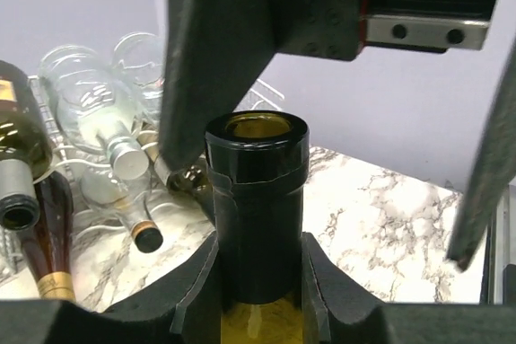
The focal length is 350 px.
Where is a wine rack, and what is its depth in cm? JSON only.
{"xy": [262, 97], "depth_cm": 52.7}
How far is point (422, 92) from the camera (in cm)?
59.4
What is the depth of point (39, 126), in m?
0.35
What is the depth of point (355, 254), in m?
0.46
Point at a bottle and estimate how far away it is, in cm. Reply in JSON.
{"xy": [256, 149], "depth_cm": 8.7}
